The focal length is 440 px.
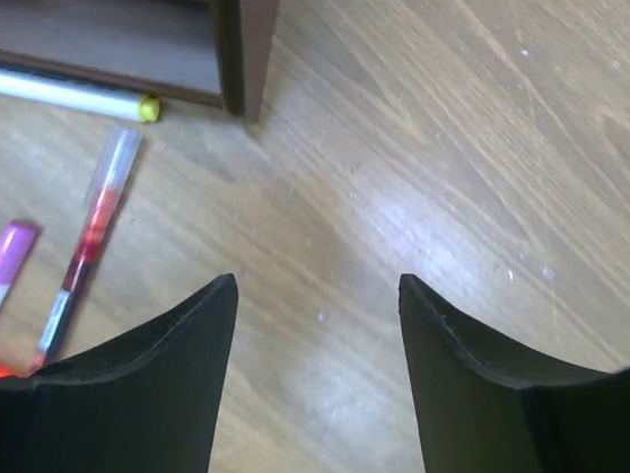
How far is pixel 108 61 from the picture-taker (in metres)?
0.169

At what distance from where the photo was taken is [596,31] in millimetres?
214

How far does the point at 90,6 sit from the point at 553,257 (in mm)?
241

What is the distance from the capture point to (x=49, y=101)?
207 mm

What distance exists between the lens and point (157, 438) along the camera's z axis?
86mm

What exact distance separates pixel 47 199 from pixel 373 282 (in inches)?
6.49

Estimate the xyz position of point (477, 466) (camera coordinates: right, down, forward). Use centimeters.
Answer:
(2.6, 3.8, 7.2)

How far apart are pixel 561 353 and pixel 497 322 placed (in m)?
0.043

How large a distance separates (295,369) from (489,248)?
12.0cm

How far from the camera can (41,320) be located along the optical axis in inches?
8.91

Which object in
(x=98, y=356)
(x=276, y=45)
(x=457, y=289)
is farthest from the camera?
(x=457, y=289)

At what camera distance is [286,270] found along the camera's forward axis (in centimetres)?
22.7

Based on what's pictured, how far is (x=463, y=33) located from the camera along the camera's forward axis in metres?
0.213

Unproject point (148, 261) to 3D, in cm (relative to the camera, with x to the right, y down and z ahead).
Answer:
(-8.3, 1.2, 22.4)

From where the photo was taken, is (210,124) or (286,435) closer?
(210,124)

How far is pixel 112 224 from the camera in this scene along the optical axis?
0.220 m

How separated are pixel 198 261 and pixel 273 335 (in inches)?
2.13

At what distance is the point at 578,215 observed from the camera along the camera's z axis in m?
0.228

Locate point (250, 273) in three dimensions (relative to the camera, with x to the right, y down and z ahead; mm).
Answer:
(-33, 19, 226)

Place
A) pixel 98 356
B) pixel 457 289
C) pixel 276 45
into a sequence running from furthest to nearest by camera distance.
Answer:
pixel 457 289 > pixel 276 45 > pixel 98 356

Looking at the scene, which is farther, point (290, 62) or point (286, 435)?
point (286, 435)

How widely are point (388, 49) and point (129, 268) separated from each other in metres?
0.167
